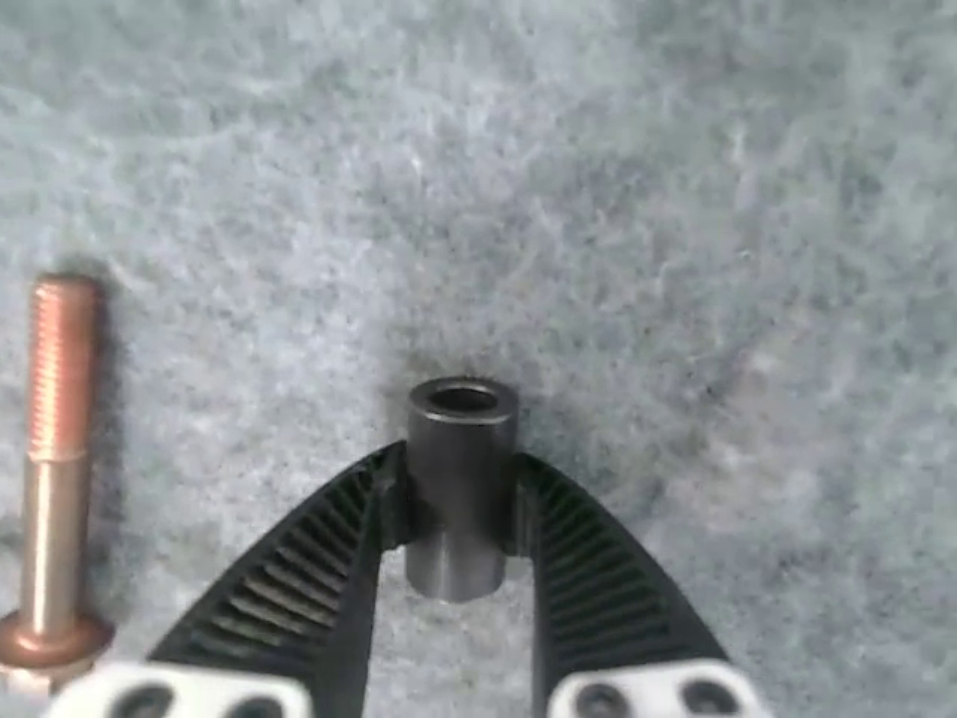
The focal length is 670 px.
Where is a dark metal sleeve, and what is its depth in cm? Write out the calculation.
Pixel: (464, 419)
Edge pixels: (452, 602), (465, 379)
Size in pixels = sqrt((465 - 452)^2 + (602 - 379)^2) = 223 px
Real size ≈ 3.8 cm
Depth = focal length * real size / size in pixels = 670 * 3.8 / 223 = 11.4 cm
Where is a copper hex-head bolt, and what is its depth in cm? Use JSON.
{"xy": [51, 639], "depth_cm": 12.4}
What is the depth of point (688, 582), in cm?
13.1
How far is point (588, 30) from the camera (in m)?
0.099
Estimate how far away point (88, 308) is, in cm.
11.2
